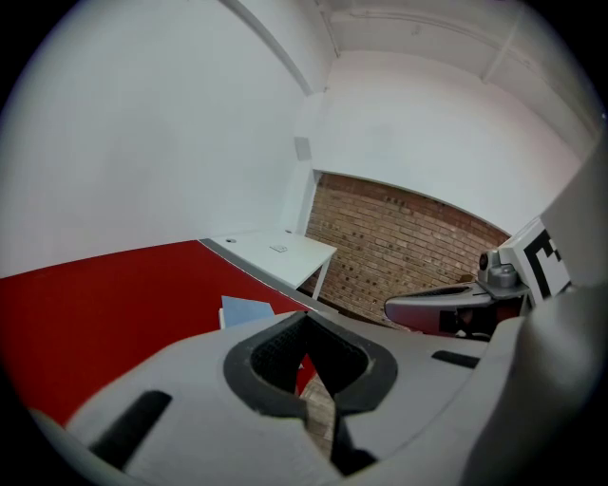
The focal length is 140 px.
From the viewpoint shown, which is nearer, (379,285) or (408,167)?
(408,167)

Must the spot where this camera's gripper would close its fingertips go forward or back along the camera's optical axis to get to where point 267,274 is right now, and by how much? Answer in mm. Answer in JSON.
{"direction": "forward", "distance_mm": 479}

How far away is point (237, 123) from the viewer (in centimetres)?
64.5

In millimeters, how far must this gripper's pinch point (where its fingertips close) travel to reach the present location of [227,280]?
473

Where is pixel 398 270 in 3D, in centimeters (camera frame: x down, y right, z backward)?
(27.5, 92.4, -125.2)

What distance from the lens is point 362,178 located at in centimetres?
125.3

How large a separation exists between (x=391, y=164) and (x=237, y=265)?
138.7 centimetres

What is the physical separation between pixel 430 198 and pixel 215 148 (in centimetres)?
170.7

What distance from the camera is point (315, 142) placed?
123.2 cm

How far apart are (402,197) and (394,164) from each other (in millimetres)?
320

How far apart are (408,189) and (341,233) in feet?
2.486

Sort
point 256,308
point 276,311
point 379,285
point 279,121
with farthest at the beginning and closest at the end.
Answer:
point 379,285, point 279,121, point 276,311, point 256,308

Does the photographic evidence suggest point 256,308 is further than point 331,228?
No

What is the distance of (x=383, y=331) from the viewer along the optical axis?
0.065 m

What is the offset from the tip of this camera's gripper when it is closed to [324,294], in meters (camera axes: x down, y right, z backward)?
(0.568, 0.226, -1.515)

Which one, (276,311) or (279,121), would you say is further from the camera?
(279,121)

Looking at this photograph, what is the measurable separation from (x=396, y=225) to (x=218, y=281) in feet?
4.720

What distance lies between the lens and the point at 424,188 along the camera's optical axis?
0.967 m

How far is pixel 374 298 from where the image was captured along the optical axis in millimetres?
1376

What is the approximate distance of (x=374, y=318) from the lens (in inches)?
54.92

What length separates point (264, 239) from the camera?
100.7 cm

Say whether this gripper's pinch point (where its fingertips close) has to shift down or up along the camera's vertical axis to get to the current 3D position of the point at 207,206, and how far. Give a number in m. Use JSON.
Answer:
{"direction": "up", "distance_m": 0.253}

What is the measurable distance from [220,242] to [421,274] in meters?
1.699

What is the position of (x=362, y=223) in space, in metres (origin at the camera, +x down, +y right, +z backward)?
(-0.186, 0.573, -1.357)

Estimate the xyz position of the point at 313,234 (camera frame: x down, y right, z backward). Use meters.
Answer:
(-0.082, 0.095, -1.596)

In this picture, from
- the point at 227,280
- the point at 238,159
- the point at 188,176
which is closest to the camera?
the point at 227,280

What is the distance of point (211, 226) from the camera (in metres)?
0.757
